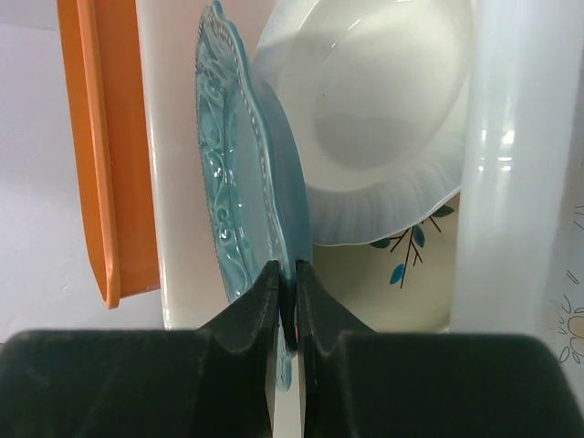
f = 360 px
how far away is the spot at <160, 318> from the camera in this shot 96.3 cm
camera-to-spot at <36, 59> minus camera-to-spot at <390, 308>? 51.9 cm
Which has more distance from the camera: the spot at <219, 178> or the spot at <229, 308>? the spot at <219, 178>
